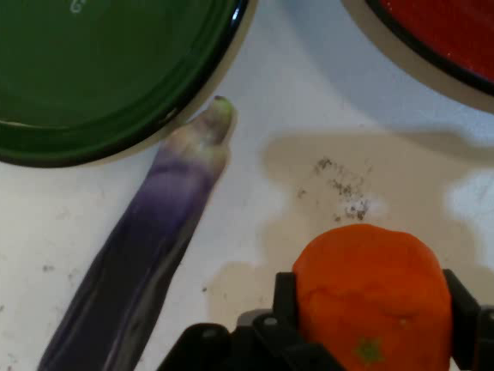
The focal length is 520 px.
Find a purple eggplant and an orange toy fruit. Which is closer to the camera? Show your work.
Purple eggplant: pixel (135, 275), depth ≈ 25.0 cm
Orange toy fruit: pixel (373, 296), depth ≈ 14.9 cm
Compare the depths: 14.9 < 25.0
Closer to the camera: orange toy fruit
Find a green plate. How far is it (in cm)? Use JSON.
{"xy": [89, 77], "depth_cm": 27.6}
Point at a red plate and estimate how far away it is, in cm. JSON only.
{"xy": [474, 44], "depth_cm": 21.7}
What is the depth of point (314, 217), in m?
0.257
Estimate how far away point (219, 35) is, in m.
0.230
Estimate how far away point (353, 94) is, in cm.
24.7
